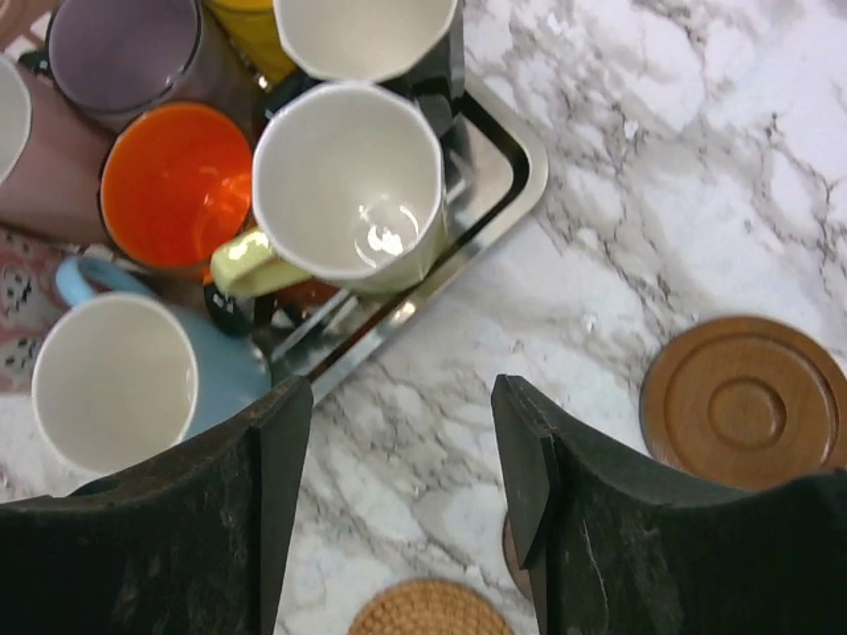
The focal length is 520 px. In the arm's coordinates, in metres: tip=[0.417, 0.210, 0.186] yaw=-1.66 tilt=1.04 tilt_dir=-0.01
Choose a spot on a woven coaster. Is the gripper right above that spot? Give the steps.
Woven coaster: pixel (421, 607)
Where the gripper would land: (448, 393)
Offset right in the picture ≈ -0.016 m
Offset up in the picture ≈ -0.123 m
Picture right, in the arm's axes = (cos(yaw), sin(yaw)) = (cos(-1.66), sin(-1.66)) = (-0.089, -0.996)
Picture up, in the arm's axes = (-sin(yaw), cos(yaw)) = (0.996, -0.089)
Move = offset right * picture right + offset up * picture up = -0.016 * (-0.089, -0.996) + (-0.123) * (0.996, -0.089) = (-0.121, 0.027) m
Target = tip + move = (0.417, 0.210) + (-0.121, 0.027) = (0.296, 0.237) m
Distance to move = sqrt((-0.121)^2 + 0.027^2) = 0.124 m
Lined up (within 0.02 m)? 0.124 >= 0.02, so no
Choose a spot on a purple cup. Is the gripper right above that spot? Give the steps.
Purple cup: pixel (125, 58)
Where the gripper would land: (448, 393)
Offset right in the picture ≈ -0.162 m
Offset up in the picture ≈ 0.174 m
Picture right, in the arm's axes = (cos(yaw), sin(yaw)) = (cos(-1.66), sin(-1.66)) = (-0.089, -0.996)
Picture up, in the arm's axes = (-sin(yaw), cos(yaw)) = (0.996, -0.089)
Move = offset right * picture right + offset up * picture up = -0.162 * (-0.089, -0.996) + 0.174 * (0.996, -0.089) = (0.188, 0.146) m
Target = tip + move = (0.417, 0.210) + (0.188, 0.146) = (0.605, 0.356) m
Distance to move = sqrt(0.188^2 + 0.146^2) = 0.238 m
Lined up (within 0.02 m)? 0.238 >= 0.02, so no
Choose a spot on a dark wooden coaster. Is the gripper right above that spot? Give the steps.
Dark wooden coaster: pixel (745, 397)
Where the gripper would land: (448, 393)
Offset right in the picture ≈ 0.167 m
Offset up in the picture ≈ -0.004 m
Picture right, in the arm's axes = (cos(yaw), sin(yaw)) = (cos(-1.66), sin(-1.66)) = (-0.089, -0.996)
Picture up, in the arm's axes = (-sin(yaw), cos(yaw)) = (0.996, -0.089)
Move = offset right * picture right + offset up * picture up = 0.167 * (-0.089, -0.996) + (-0.004) * (0.996, -0.089) = (-0.019, -0.166) m
Target = tip + move = (0.417, 0.210) + (-0.019, -0.166) = (0.398, 0.044) m
Distance to move = sqrt((-0.019)^2 + (-0.166)^2) = 0.167 m
Lined up (within 0.02 m)? 0.167 >= 0.02, so no
